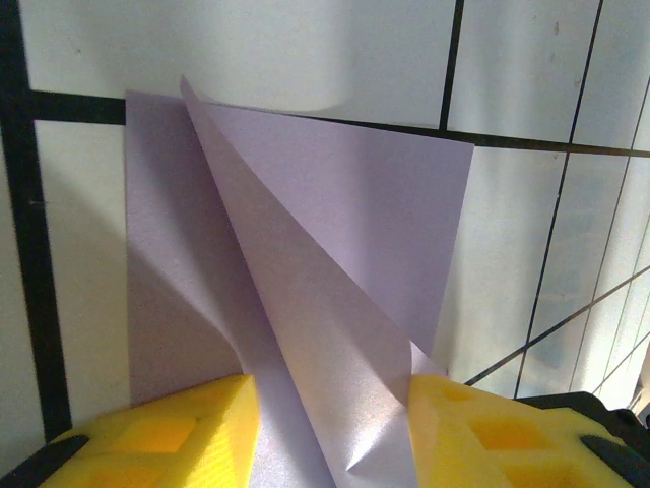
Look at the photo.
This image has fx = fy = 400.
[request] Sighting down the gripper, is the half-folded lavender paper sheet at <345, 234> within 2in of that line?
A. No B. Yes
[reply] B
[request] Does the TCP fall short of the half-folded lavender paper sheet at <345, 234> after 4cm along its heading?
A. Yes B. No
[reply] B
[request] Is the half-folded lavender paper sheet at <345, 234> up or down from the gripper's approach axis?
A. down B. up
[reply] B
